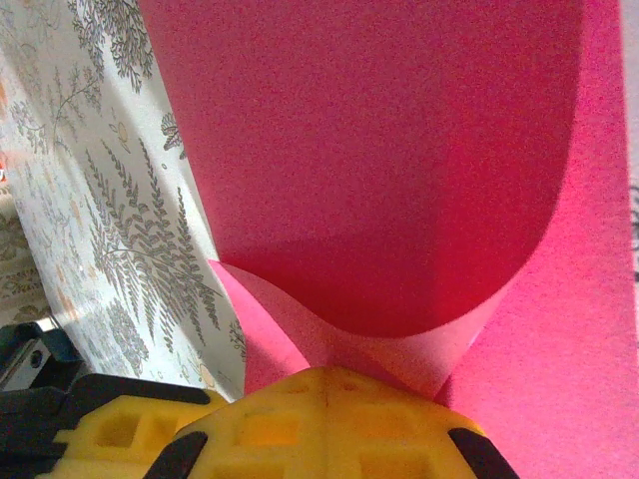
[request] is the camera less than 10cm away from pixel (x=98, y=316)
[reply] no
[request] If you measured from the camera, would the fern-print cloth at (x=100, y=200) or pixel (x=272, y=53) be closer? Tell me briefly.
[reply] The closer one is pixel (x=272, y=53).
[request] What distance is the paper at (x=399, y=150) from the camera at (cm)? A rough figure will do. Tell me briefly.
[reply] Maybe 6cm.
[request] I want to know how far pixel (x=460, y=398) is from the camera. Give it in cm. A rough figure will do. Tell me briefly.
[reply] Approximately 7cm.
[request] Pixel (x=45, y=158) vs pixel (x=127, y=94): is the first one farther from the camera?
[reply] yes
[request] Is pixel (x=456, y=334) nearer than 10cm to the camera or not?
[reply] yes
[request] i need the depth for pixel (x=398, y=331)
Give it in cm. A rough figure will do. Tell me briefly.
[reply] Roughly 7cm.
